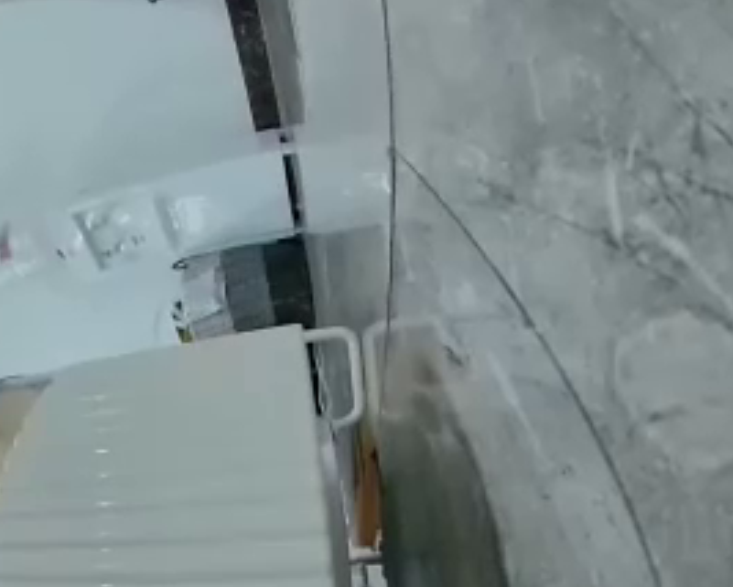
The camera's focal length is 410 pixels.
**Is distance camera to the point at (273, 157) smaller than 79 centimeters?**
no

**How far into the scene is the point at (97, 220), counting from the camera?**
125 centimeters

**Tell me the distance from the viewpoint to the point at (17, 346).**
171 centimeters

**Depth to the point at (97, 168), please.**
143 centimeters

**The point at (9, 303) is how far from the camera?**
157 centimeters

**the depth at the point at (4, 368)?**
175 centimeters

